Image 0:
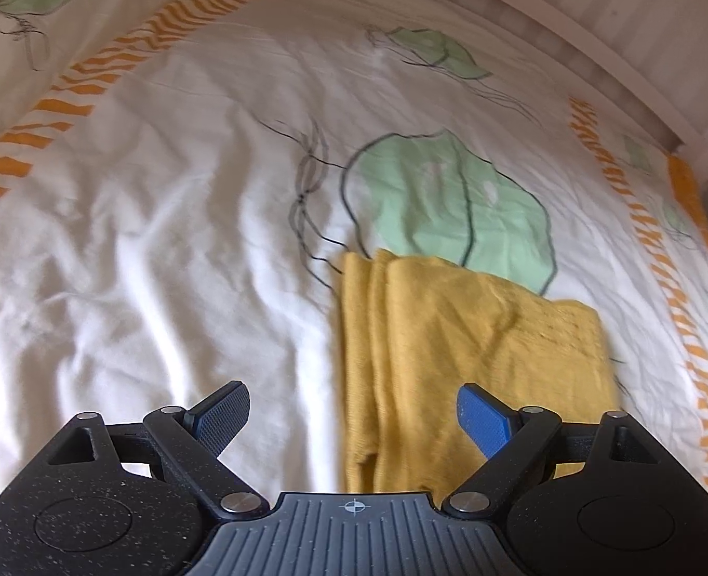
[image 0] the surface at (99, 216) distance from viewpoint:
220 mm
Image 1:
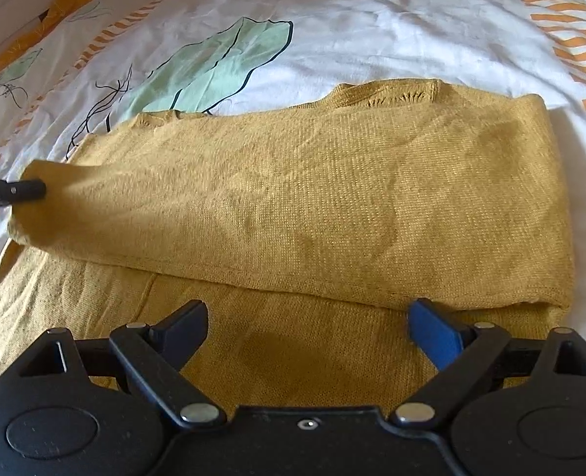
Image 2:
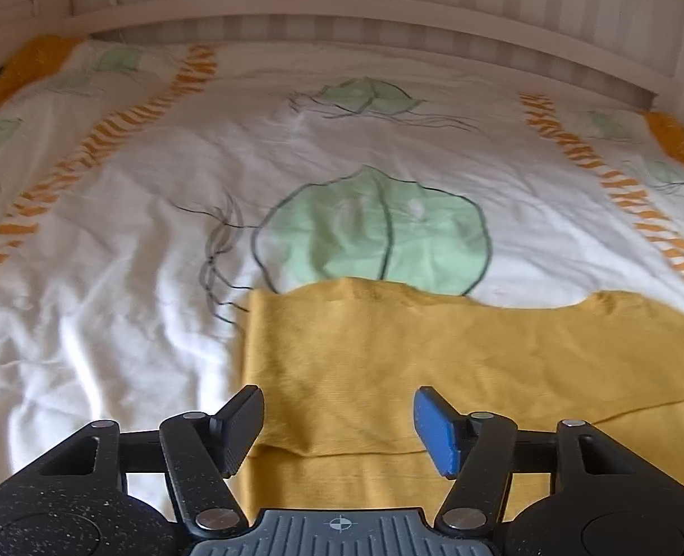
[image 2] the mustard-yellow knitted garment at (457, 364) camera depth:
268 mm
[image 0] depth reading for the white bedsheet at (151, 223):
227 mm
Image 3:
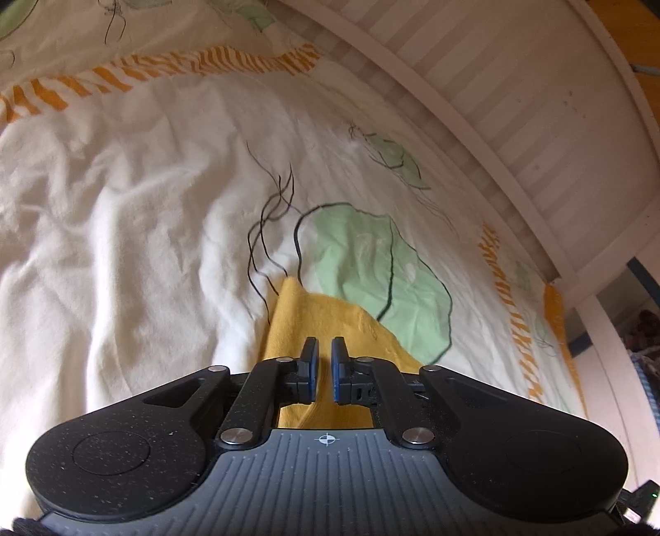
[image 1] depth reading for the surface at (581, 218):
139 mm
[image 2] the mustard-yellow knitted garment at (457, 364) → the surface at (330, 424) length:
97 mm
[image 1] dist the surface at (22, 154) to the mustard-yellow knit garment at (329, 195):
483 mm
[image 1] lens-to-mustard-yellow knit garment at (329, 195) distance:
186 mm
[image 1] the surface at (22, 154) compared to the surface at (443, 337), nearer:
the surface at (443, 337)
